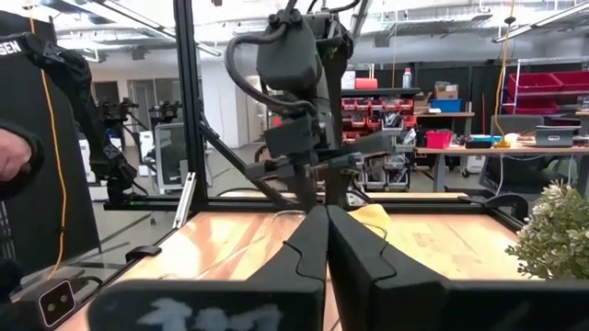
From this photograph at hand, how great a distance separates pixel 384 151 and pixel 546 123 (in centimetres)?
308.3

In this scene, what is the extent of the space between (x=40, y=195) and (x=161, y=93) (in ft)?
9.80

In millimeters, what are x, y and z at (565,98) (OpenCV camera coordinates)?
(3235, -817, 3536)

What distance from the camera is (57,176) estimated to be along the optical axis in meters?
2.11

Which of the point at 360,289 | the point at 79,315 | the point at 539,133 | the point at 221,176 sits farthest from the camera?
the point at 221,176

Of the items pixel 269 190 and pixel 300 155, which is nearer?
pixel 300 155

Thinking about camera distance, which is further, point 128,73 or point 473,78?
point 128,73

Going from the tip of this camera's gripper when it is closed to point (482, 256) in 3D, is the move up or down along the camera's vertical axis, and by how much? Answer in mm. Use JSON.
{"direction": "down", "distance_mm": 137}

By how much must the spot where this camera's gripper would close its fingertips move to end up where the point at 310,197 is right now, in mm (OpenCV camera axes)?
(7, 18, 254)

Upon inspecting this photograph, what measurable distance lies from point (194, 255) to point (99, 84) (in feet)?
16.99

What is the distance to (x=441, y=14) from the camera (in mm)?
4221

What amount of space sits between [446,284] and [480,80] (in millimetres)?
4563

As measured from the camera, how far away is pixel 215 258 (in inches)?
20.98

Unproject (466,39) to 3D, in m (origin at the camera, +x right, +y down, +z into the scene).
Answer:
(2.502, -1.880, 4.335)

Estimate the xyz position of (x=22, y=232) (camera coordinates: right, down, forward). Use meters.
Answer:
(-1.774, 0.424, 1.912)

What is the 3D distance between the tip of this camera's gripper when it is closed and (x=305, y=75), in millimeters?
215

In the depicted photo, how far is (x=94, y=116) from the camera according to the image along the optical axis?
2.327 feet

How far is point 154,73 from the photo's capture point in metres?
4.60

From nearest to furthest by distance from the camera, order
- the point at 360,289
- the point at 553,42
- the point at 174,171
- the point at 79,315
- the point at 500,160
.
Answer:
the point at 360,289
the point at 79,315
the point at 500,160
the point at 174,171
the point at 553,42

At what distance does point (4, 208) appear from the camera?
181.8 cm

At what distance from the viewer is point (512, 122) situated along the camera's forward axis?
101.84 inches

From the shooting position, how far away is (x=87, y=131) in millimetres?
716

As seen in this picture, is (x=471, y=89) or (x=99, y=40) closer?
(x=471, y=89)

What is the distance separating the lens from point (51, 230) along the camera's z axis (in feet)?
6.82

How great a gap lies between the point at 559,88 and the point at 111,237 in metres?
5.12

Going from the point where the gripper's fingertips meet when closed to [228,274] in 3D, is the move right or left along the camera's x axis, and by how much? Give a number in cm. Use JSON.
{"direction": "left", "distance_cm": 12.0}

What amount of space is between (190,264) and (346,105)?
1.91 m
